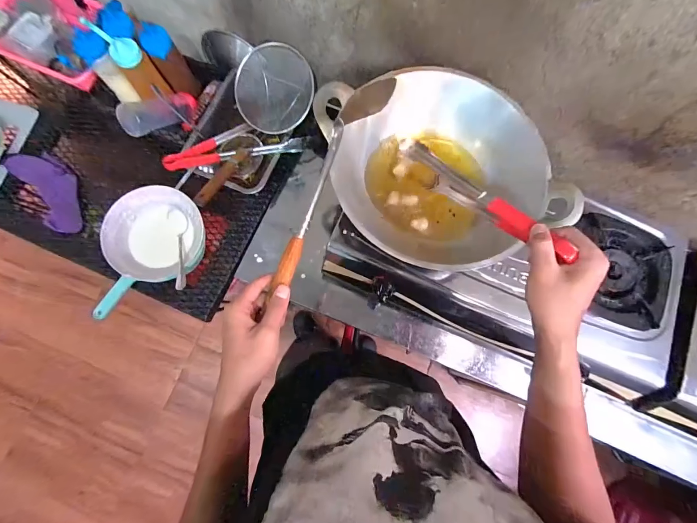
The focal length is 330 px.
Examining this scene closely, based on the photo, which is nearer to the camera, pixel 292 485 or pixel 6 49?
pixel 292 485

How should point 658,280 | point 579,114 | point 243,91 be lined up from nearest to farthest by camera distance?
point 579,114 < point 658,280 < point 243,91

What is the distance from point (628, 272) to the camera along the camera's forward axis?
0.68m

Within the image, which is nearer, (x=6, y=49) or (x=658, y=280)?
(x=658, y=280)

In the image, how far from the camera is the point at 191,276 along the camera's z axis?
0.76 meters

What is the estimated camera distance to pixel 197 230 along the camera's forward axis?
0.70 m

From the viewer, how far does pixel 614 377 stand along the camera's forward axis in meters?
0.69

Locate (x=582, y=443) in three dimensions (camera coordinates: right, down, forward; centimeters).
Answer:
(24.9, 19.3, 35.0)

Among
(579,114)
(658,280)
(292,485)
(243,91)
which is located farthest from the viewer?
(243,91)

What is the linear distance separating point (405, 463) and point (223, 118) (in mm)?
829

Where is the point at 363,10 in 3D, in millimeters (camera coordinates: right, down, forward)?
(28, -451, 594)

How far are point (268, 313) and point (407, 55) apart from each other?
0.57 metres

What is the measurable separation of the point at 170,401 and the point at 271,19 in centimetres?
149.0

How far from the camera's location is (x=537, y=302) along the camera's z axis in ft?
1.20

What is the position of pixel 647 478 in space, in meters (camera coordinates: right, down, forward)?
(1.104, 0.802, 1.217)

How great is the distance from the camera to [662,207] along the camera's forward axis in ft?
2.33

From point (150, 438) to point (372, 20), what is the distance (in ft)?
5.47

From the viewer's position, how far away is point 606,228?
67.8 cm

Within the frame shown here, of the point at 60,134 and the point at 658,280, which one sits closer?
the point at 658,280

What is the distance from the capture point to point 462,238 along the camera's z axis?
615 mm

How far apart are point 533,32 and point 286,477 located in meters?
0.66

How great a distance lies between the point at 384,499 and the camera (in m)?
0.24

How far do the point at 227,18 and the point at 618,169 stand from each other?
925 millimetres
